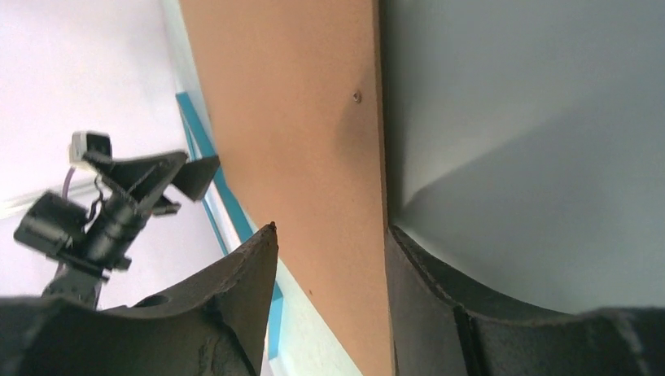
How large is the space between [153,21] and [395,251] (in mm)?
663

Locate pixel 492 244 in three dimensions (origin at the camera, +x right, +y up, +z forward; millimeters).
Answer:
(51, -18, 112)

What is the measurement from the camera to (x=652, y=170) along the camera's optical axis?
69mm

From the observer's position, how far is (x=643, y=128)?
6.8 cm

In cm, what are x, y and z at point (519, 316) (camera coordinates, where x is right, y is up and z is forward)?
(3.3, -2.3, 6.2)

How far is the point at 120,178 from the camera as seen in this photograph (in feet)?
1.40

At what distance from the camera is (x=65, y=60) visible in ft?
1.97

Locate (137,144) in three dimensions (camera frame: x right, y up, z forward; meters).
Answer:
(-0.509, 0.114, 0.914)

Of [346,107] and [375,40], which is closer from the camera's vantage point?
[375,40]

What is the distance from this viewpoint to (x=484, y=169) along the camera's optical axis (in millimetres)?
105

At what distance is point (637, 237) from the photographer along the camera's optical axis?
2.94 inches

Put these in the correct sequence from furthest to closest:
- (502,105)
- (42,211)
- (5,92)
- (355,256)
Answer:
(5,92), (42,211), (355,256), (502,105)

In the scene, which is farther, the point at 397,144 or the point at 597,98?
the point at 397,144

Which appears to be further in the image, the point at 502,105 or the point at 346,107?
the point at 346,107

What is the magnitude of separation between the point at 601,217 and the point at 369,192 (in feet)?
0.31

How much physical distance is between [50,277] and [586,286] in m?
1.14

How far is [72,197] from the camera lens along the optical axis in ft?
3.14

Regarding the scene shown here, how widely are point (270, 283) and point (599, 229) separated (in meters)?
0.10

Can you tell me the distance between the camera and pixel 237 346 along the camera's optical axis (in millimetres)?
85

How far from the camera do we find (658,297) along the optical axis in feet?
0.25

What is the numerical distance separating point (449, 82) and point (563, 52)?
1.33 inches

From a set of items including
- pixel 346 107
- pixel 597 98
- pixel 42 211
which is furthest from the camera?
pixel 42 211

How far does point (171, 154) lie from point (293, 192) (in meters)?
0.24
